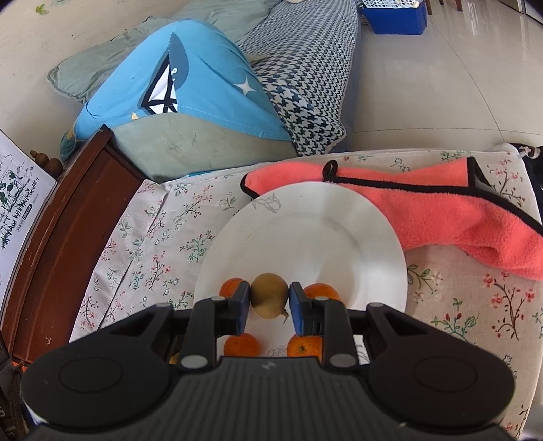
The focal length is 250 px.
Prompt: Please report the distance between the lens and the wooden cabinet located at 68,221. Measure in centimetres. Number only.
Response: 34

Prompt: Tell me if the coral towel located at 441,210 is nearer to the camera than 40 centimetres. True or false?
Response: True.

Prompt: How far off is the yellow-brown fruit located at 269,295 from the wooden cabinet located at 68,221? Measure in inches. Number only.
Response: 16

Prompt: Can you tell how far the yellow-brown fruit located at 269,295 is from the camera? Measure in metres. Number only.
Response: 0.13

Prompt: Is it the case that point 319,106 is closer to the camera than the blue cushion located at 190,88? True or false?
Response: False.

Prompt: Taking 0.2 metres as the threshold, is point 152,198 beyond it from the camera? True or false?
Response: True.

